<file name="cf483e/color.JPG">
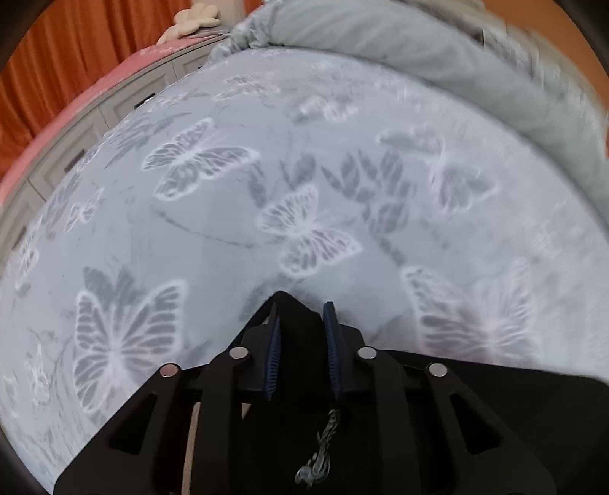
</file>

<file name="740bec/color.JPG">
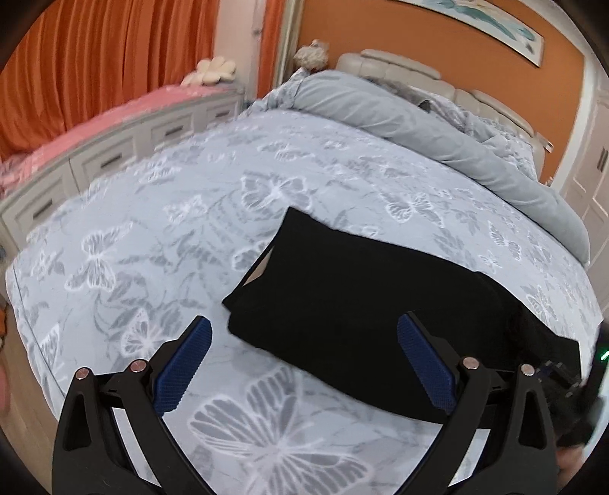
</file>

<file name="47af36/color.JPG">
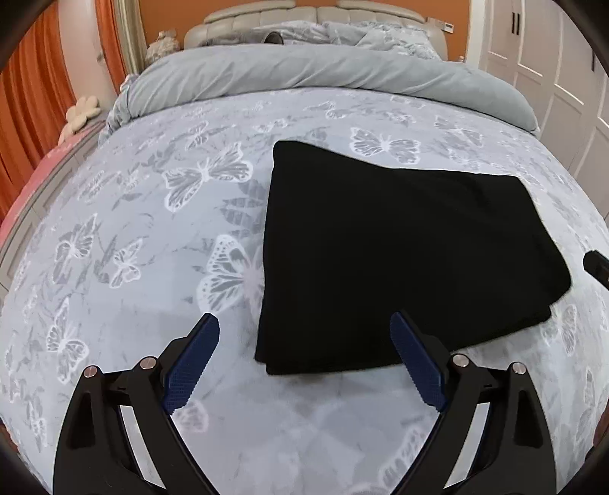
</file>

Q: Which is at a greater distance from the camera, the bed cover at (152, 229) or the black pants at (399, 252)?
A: bed cover
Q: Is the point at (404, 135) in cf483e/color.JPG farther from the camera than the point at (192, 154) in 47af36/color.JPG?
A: nope
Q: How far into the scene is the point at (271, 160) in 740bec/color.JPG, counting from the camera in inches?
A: 19.6
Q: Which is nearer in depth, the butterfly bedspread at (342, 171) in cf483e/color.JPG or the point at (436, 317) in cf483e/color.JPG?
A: point at (436, 317) in cf483e/color.JPG
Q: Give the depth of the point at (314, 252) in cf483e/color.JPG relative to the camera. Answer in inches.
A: 6.1
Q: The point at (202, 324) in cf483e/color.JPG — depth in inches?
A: 5.1
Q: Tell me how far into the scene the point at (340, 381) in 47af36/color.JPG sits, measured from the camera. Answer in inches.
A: 6.1
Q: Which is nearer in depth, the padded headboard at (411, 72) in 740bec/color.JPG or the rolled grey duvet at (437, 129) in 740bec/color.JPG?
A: rolled grey duvet
